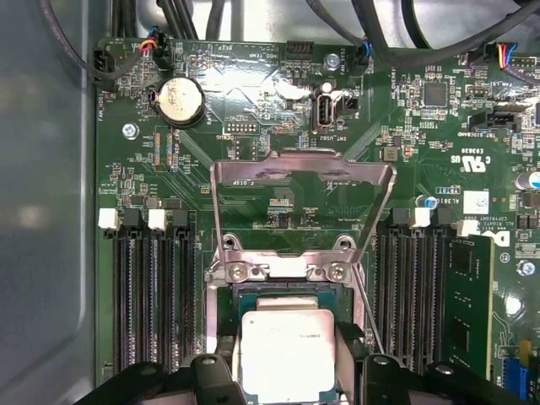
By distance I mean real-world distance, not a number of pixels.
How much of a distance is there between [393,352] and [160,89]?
0.553 ft

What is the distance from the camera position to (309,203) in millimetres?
163

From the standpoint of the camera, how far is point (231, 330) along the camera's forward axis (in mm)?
145

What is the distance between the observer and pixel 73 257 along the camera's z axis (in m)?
0.145

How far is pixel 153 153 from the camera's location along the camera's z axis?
0.519ft

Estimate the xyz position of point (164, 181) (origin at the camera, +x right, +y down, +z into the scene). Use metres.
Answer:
(-0.050, -0.012, 0.159)

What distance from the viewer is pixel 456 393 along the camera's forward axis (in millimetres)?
93

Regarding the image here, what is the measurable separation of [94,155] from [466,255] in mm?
176

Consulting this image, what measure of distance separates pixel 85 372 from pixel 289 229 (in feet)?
0.380

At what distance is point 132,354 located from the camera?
15.8 centimetres

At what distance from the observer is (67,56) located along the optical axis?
0.447 feet

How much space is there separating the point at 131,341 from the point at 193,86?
0.123 metres

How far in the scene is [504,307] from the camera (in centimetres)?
16.9

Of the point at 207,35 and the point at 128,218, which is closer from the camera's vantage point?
the point at 128,218

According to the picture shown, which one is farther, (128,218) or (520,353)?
(520,353)

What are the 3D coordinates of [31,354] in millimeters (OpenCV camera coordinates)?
(-84, 52, 117)

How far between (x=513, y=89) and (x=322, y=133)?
0.100 meters

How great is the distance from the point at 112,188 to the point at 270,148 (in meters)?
0.077

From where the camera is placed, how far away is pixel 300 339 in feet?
0.494

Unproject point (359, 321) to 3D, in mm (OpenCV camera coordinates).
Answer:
(44, 56, 163)
